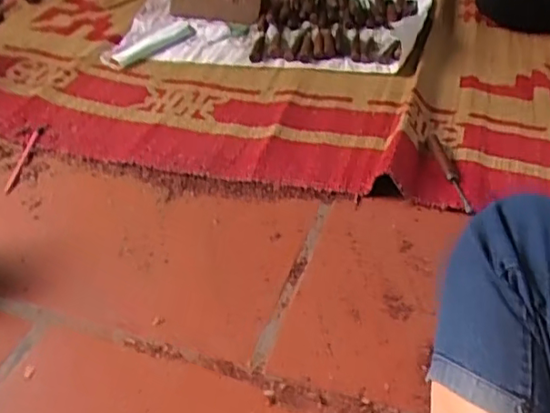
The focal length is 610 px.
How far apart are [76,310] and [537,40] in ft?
3.352

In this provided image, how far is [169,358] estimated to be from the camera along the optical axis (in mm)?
656

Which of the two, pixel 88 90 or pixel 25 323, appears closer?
pixel 25 323

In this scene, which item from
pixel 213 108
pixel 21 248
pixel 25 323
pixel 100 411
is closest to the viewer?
pixel 100 411

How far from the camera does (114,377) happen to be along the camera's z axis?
63.5cm

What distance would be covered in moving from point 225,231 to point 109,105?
37.3 cm

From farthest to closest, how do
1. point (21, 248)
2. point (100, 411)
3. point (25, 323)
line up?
point (21, 248) → point (25, 323) → point (100, 411)

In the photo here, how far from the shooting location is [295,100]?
1.074m

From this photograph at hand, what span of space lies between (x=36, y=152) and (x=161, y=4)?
1.772ft

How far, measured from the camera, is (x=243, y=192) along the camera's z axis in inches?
34.23

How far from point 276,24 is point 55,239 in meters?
0.691

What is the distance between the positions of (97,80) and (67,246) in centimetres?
42.0

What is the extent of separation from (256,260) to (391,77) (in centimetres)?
52.4

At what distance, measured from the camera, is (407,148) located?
35.32 inches

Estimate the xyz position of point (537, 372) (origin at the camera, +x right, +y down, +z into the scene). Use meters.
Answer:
(0.173, 0.109, 0.397)

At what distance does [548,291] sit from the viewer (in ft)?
1.346

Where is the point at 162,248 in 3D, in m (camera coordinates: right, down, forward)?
(-0.143, 0.054, 0.778)

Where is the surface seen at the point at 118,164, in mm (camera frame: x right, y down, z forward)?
(-233, -63, 917)

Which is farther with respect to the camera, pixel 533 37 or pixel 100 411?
pixel 533 37

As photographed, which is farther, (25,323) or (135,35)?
(135,35)

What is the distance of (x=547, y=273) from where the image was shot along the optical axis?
0.414 m

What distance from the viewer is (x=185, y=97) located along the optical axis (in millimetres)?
1056

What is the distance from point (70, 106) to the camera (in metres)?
1.037
